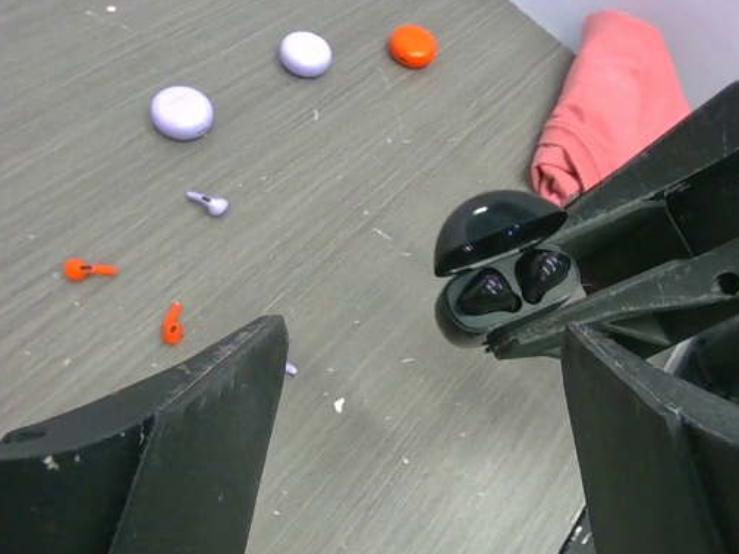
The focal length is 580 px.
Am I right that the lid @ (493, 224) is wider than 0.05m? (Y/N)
N

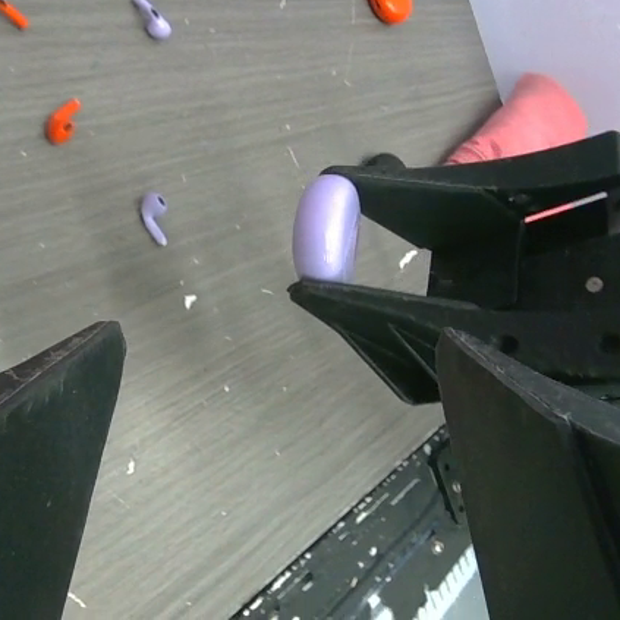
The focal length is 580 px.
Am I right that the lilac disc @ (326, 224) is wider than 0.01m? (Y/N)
Y

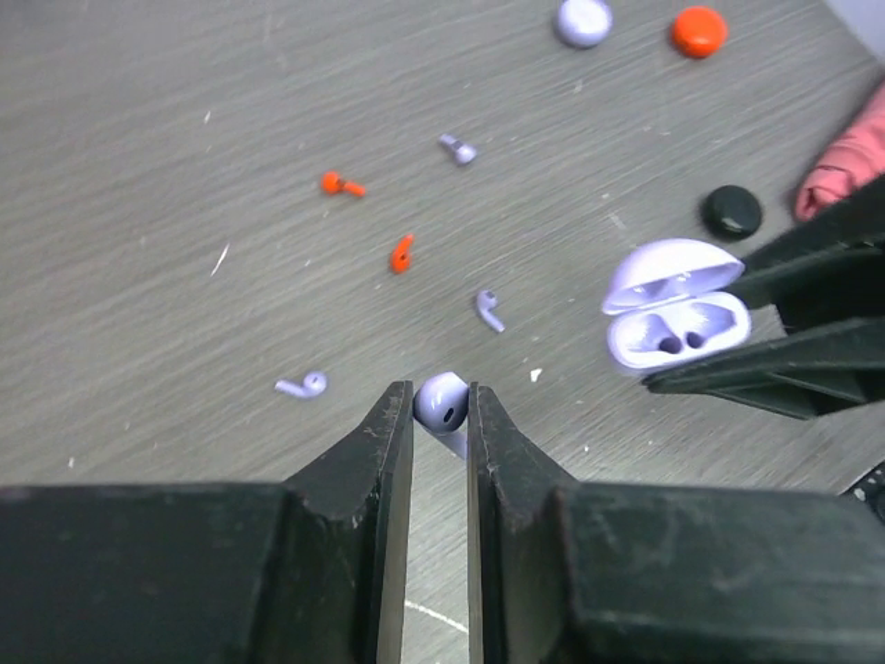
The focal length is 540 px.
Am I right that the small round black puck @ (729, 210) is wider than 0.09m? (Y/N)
N

